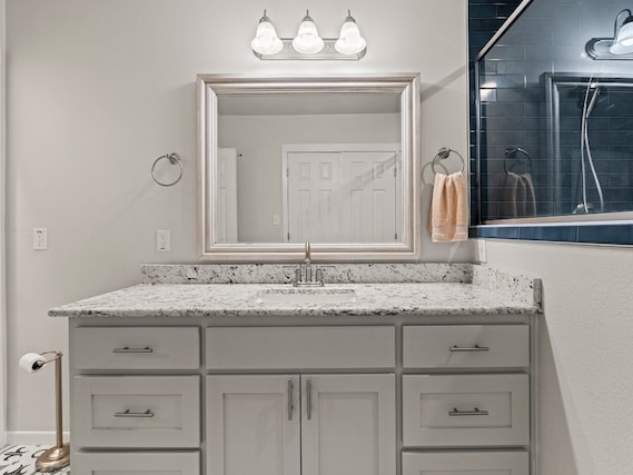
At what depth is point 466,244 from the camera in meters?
2.10

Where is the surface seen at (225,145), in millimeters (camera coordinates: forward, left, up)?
(2096, 443, 449)

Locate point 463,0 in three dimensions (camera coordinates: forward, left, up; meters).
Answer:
(2.10, -0.72, 1.16)

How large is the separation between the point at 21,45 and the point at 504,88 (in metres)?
2.31

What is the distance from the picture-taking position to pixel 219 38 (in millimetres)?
2118

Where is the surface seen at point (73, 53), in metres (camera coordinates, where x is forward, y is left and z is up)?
(2.14, 1.19, 0.90)

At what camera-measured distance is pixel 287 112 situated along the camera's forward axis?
2080 millimetres

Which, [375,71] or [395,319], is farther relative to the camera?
[375,71]

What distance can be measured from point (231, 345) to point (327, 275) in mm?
730

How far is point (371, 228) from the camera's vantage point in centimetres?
209

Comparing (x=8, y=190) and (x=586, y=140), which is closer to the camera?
(x=586, y=140)

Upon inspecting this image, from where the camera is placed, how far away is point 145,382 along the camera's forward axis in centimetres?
146

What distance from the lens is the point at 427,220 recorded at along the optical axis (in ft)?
6.90

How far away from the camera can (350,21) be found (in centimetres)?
201

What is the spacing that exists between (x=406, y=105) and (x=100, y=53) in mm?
1521

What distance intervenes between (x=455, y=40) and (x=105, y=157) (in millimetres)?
1812

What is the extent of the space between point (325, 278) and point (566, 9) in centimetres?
145

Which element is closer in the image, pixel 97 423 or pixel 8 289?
pixel 97 423

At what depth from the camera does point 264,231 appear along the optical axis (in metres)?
2.09

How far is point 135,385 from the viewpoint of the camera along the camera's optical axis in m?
1.47

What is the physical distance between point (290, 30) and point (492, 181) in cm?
122
